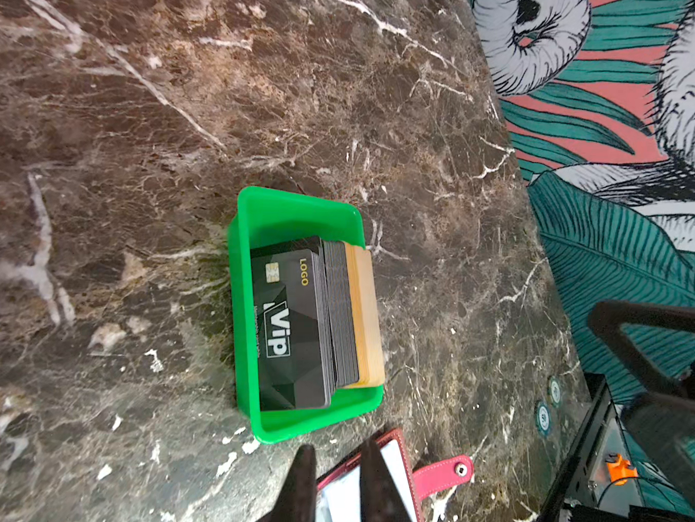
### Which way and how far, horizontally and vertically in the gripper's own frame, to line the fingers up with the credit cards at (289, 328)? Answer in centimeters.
Left 2.5 cm, then down 3.7 cm

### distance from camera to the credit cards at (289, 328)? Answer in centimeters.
20.6 cm

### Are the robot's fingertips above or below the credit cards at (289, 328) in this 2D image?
Below

